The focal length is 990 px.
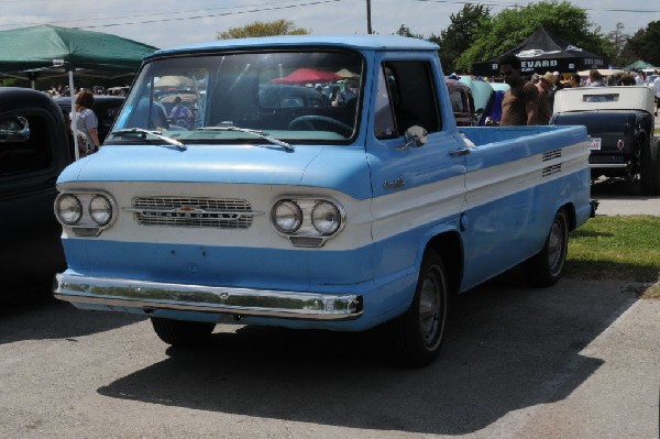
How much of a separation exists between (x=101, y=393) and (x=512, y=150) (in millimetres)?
3323

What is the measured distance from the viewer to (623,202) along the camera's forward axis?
14.0 meters

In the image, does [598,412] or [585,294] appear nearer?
[598,412]

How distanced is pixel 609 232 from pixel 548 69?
17732 millimetres

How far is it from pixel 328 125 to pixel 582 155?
3836mm

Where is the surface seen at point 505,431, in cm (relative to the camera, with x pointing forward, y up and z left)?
(485, -104, -86)

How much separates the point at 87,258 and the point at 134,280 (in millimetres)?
387

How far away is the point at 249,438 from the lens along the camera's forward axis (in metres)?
4.84

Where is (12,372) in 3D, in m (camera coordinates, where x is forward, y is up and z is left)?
(6.21, -0.96, 2.00)

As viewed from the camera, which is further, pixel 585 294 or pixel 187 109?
pixel 585 294

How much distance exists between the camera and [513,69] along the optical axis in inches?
438

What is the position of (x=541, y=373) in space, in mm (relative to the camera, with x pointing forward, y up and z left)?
(5859, -913, -1256)

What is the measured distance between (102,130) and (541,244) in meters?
10.4

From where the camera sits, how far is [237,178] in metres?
5.15

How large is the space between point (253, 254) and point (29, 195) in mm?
3285

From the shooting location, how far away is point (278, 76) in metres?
5.88

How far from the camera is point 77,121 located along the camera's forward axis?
48.1 feet

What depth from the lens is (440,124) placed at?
6.30m

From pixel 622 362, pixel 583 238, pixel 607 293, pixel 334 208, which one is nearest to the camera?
pixel 334 208

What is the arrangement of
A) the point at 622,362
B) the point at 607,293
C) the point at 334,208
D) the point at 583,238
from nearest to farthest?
the point at 334,208
the point at 622,362
the point at 607,293
the point at 583,238

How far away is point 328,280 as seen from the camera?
16.6 feet

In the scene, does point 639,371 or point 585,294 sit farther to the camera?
point 585,294

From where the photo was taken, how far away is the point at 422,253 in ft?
18.7
